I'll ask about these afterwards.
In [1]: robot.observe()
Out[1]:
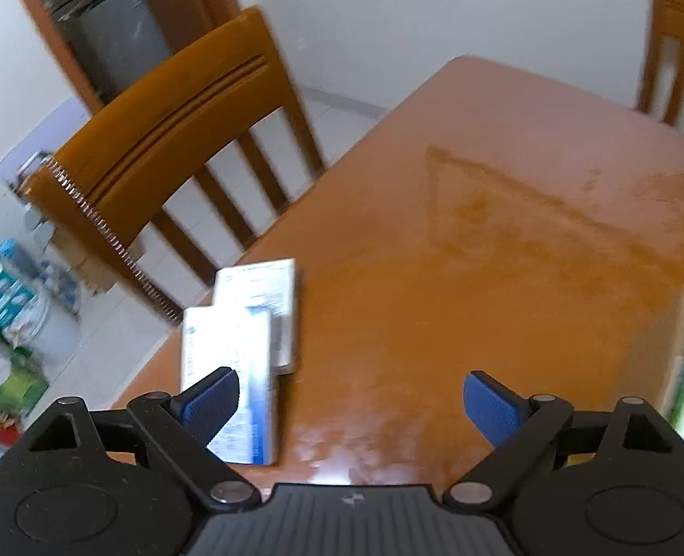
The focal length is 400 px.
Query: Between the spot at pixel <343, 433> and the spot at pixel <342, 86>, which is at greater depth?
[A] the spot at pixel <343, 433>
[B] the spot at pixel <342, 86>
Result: B
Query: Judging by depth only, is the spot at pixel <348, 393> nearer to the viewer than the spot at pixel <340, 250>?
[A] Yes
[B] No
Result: A
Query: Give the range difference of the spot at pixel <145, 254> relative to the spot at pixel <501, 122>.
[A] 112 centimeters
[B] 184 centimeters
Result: A
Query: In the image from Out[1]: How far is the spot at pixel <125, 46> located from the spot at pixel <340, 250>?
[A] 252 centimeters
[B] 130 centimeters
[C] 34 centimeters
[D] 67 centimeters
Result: A
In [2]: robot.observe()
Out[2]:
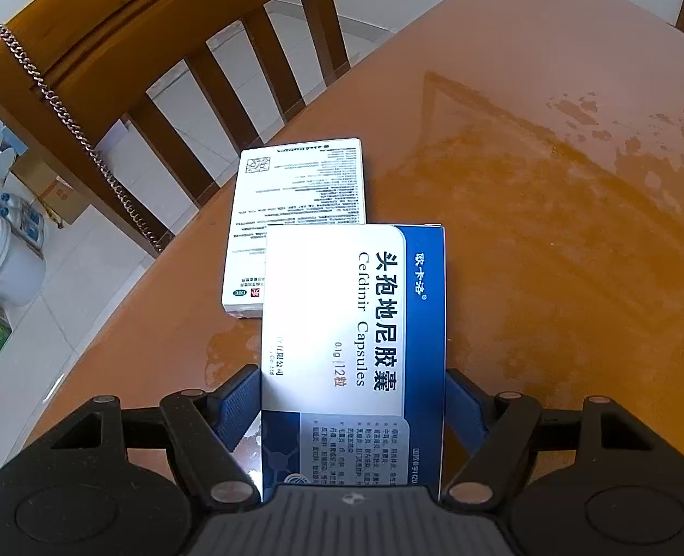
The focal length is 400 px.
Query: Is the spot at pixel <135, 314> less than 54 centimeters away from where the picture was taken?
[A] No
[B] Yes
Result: B
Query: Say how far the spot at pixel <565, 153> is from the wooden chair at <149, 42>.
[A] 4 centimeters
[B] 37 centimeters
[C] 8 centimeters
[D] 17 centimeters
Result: B
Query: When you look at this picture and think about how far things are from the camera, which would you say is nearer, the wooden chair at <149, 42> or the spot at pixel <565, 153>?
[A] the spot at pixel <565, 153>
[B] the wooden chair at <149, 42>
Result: A
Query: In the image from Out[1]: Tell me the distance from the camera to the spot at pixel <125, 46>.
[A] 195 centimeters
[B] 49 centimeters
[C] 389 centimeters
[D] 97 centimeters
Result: A
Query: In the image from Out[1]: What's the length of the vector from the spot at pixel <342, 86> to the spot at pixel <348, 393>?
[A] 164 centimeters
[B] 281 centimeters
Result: A
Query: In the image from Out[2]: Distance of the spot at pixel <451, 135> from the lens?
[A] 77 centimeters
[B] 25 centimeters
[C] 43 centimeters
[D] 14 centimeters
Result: B
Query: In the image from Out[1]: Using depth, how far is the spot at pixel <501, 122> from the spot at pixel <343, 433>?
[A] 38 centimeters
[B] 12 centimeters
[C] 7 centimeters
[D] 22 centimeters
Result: A
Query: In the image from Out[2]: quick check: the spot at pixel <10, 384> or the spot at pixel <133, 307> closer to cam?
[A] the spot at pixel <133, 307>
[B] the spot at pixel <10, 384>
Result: A
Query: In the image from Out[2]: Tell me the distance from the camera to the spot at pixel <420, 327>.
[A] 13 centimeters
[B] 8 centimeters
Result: A
